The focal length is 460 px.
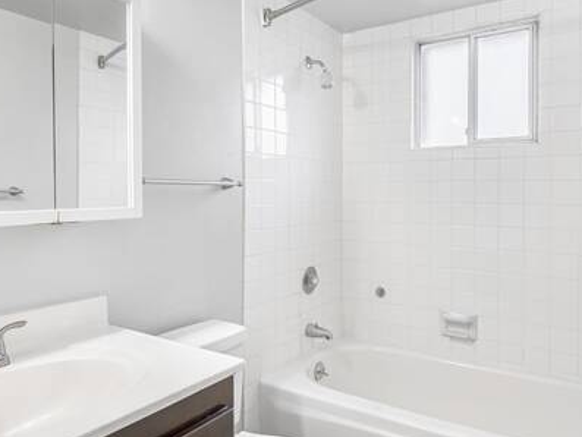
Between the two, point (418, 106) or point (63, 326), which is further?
point (418, 106)

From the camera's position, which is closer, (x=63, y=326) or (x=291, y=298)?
(x=63, y=326)

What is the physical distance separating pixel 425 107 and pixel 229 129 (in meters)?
1.32

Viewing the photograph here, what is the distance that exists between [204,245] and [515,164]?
1.66m

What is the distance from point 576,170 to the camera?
2263 mm

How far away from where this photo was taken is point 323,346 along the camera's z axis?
2.72 m

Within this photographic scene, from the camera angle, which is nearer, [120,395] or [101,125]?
[120,395]

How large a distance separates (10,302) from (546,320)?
7.78 ft

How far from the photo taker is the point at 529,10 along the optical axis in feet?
7.69

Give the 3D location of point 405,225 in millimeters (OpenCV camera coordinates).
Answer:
(683, 37, 2756)

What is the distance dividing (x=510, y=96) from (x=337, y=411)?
1870 mm

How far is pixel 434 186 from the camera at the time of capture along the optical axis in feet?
8.68

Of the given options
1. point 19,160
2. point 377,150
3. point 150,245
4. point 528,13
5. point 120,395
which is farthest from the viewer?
point 377,150

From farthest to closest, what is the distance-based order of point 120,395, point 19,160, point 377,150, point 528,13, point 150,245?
point 377,150
point 528,13
point 150,245
point 19,160
point 120,395

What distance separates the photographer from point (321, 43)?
2720mm

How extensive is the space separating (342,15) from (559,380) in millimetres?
2253

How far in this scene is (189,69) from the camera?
1.87 m

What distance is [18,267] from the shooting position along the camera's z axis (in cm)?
134

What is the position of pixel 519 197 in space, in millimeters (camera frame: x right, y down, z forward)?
(1201, -113, 2416)

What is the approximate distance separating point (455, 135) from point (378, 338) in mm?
1302

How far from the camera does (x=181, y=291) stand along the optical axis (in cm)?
185

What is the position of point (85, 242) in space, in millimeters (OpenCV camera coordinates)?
(-666, 77, 1511)

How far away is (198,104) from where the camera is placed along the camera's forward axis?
1911 millimetres
